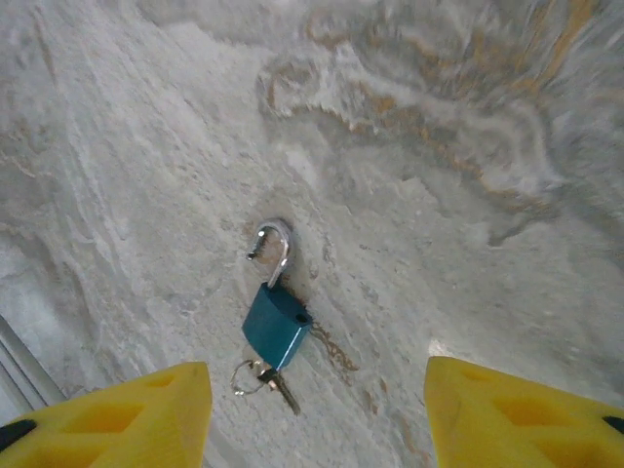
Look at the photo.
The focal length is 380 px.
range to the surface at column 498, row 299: 0.106m
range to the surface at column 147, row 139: 0.188m
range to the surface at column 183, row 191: 0.178m
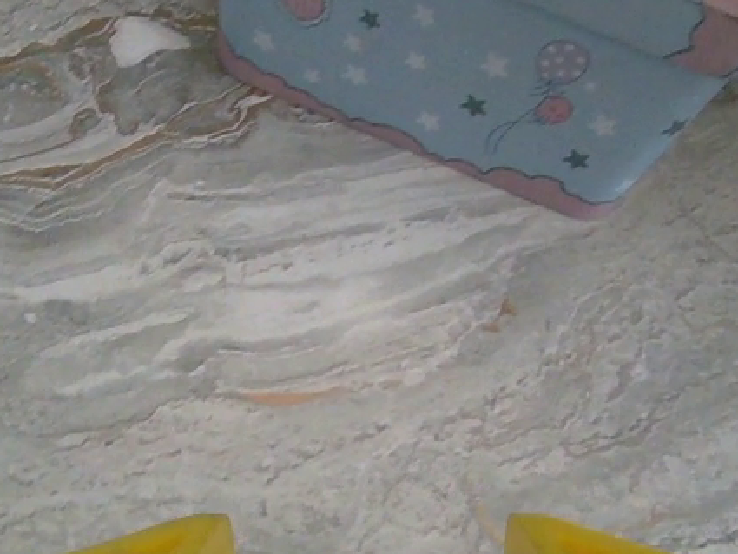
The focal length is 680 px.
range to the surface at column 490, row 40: 0.155m
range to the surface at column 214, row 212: 0.174m
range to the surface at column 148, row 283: 0.162m
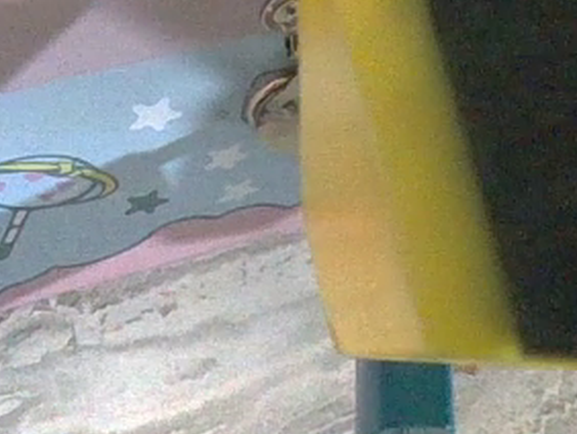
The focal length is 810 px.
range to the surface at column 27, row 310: 0.141m
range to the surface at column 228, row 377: 0.138m
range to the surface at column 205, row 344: 0.141m
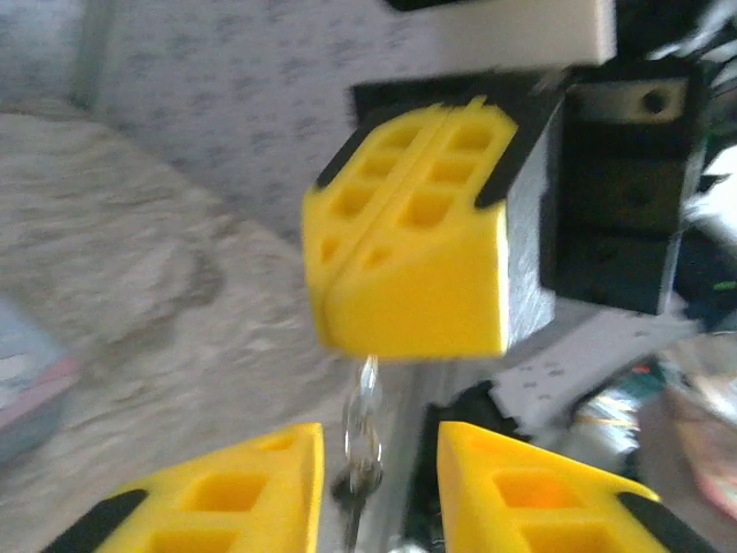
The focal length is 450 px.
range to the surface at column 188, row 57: 0.718m
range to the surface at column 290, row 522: 0.064m
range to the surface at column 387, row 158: 0.109m
